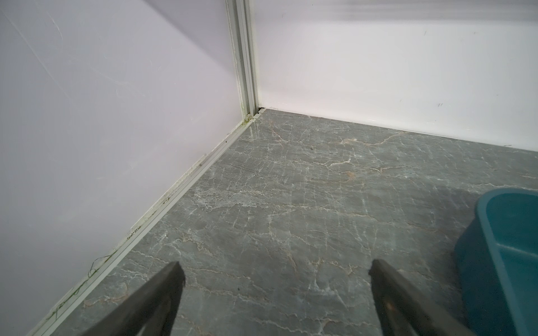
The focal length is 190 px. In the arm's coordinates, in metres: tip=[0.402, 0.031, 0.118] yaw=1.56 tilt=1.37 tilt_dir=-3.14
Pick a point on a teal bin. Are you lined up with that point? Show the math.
Teal bin: at (496, 251)
Going straight down, the gripper lands at: (275, 335)
Offset right in the image ~ 0.159 m
Offset up in the image ~ 0.027 m
Image right, in the arm's axes = (cos(yaw), sin(yaw)) = (cos(1.56), sin(1.56)) = (0.011, 1.000)
Image up, in the arm's axes = (-sin(yaw), cos(yaw)) = (-1.000, 0.011)
Move = offset right * image right + offset up * image up = 0.159 * (0.011, 1.000) + 0.027 * (-1.000, 0.011) = (-0.025, 0.159) m
Target = tip + move = (0.402, 0.031) + (-0.025, 0.159) = (0.377, 0.190) m
Length of the move = sqrt((-0.025)**2 + 0.159**2) = 0.161 m
Lined up (within 0.02 m)? 0.161 >= 0.02, so no
